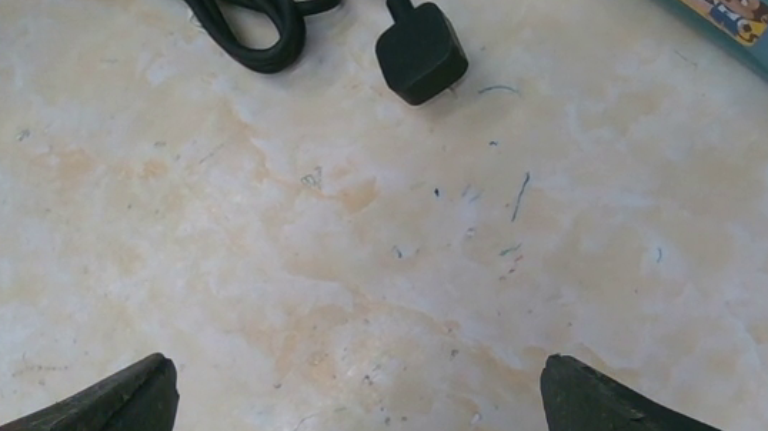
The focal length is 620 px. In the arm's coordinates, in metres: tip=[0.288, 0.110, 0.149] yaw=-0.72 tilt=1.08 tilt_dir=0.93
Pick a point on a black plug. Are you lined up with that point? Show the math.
Black plug: pixel (421, 57)
Spot straight below the gripper: (414, 389)
Error right in the image ≈ 0.009 m
Error up in the image ≈ 0.140 m
Image right, in the arm's axes = (cos(yaw), sin(yaw)) = (cos(-0.72), sin(-0.72)) = (0.752, -0.659)
Image up, in the arm's axes = (-sin(yaw), cos(yaw)) = (0.659, 0.752)
Move = error right * image right + error up * image up = 0.009 * (0.752, -0.659) + 0.140 * (0.659, 0.752) = (0.099, 0.099) m
New position = tip + move = (0.288, 0.110) + (0.099, 0.099) = (0.387, 0.209) m
Length of the move = sqrt(0.099^2 + 0.099^2) = 0.140 m
Lined up (within 0.02 m)? 0.140 >= 0.02, so no
